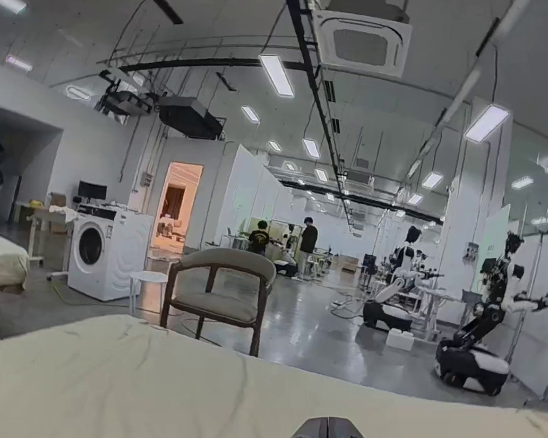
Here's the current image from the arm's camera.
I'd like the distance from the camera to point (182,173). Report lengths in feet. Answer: Depth: 27.4 feet.
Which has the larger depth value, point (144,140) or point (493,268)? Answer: That would be point (144,140).
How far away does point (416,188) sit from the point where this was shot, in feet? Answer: It's 25.7 feet away.
